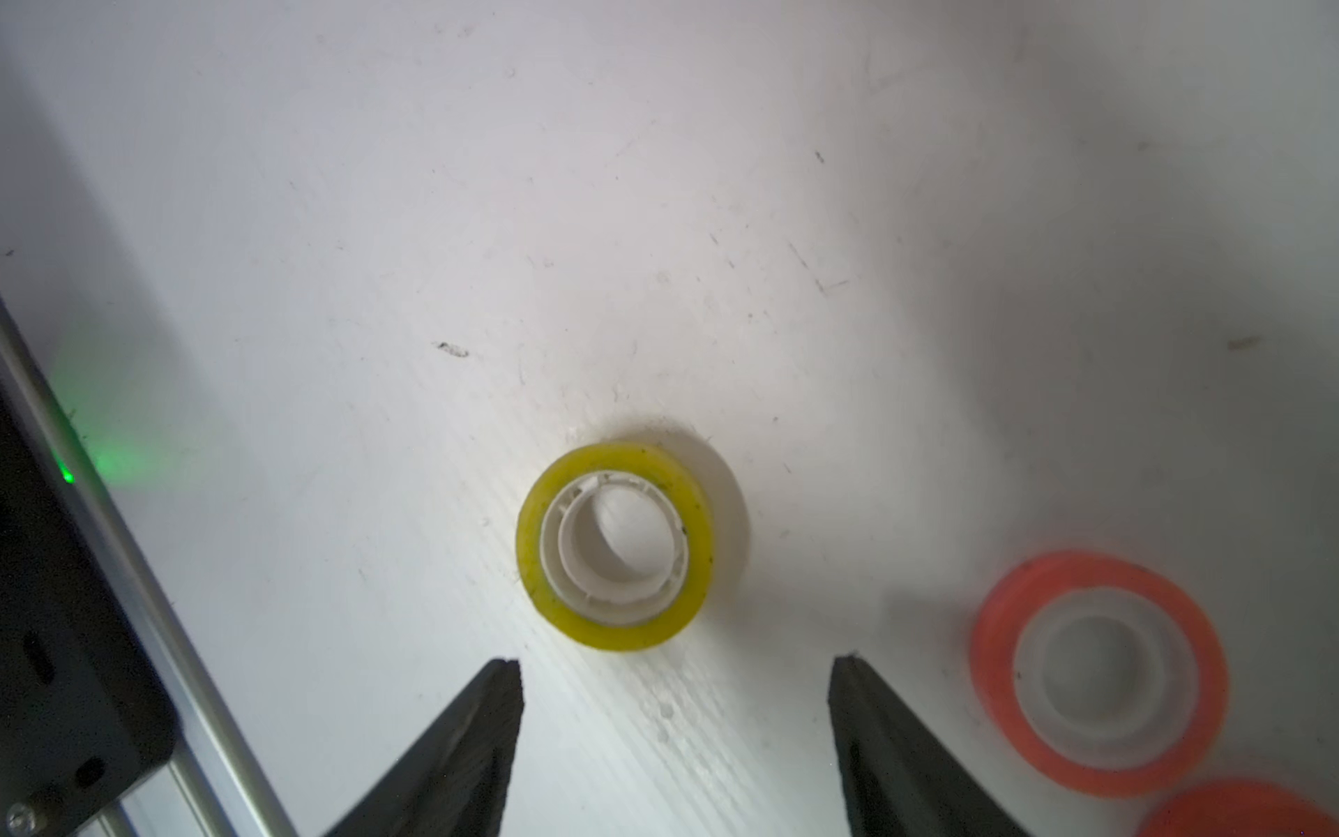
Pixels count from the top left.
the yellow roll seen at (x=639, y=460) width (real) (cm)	4.6
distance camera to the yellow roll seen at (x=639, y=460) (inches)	4.3
